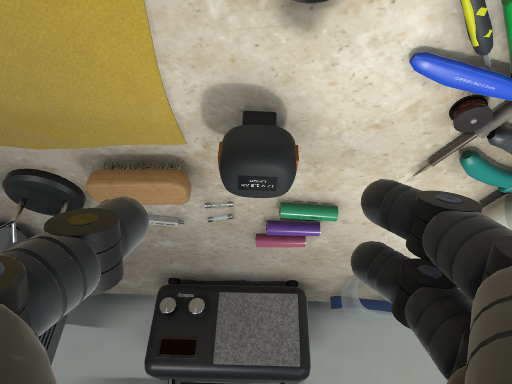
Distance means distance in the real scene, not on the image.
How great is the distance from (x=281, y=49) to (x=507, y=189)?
0.262 m

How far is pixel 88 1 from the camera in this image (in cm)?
20.0

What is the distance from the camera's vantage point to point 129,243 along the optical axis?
0.435ft

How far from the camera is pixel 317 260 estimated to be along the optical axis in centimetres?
51.5

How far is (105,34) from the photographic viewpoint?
0.217m

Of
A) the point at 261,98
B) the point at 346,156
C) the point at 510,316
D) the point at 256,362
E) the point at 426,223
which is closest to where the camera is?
the point at 510,316

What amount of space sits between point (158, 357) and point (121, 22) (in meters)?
0.473

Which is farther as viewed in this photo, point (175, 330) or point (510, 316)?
point (175, 330)

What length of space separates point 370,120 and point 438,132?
0.061 m

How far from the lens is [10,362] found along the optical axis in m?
0.062

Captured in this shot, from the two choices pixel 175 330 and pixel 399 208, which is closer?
pixel 399 208

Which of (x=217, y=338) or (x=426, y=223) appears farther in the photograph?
(x=217, y=338)

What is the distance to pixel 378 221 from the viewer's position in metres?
0.141

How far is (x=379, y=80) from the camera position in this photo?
0.241m

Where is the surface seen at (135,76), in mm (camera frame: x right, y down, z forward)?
(-87, -83, 243)

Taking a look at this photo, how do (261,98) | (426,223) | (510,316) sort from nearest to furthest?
(510,316) → (426,223) → (261,98)

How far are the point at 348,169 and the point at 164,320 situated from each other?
39.4 centimetres

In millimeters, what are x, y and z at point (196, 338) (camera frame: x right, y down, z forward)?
(-93, 229, 527)

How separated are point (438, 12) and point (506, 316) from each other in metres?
0.198

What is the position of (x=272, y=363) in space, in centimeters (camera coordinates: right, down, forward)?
(2.5, 25.6, 50.4)

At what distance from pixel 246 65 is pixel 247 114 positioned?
0.041 m

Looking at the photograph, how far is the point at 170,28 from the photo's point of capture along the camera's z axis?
21.3cm

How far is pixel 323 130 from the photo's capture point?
0.932 feet
